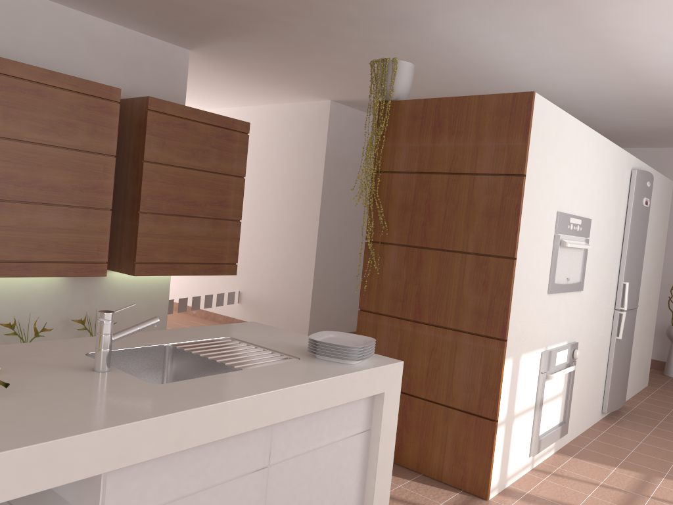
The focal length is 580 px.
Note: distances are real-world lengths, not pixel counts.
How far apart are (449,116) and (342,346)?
1.55m

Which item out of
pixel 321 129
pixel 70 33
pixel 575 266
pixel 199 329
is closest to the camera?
pixel 199 329

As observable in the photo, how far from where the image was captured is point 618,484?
323cm

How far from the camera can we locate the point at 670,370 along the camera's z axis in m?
6.23

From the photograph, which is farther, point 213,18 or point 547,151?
point 213,18

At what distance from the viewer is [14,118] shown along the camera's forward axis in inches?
127

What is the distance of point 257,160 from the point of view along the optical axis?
254 inches

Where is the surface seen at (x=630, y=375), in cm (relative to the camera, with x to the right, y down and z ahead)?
(256, 107, 507)

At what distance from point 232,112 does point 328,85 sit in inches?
75.6

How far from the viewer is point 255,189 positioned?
21.2 ft

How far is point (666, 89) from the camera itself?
4287 mm

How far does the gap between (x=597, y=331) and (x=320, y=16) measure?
9.20 feet

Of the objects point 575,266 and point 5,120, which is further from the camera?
point 575,266

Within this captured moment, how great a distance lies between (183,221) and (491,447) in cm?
255

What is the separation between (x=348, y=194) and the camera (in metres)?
6.18

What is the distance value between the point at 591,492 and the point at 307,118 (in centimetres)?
426

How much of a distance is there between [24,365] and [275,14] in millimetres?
2598

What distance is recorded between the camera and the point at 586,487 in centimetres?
314

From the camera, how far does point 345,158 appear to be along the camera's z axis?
6.08 metres

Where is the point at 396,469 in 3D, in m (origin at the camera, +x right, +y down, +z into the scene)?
(0.32, 1.17, 3.14)

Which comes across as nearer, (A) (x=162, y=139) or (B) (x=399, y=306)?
(B) (x=399, y=306)

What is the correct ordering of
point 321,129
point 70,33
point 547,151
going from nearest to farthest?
point 547,151, point 70,33, point 321,129

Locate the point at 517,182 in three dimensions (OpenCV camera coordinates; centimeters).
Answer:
(87, -34, 281)
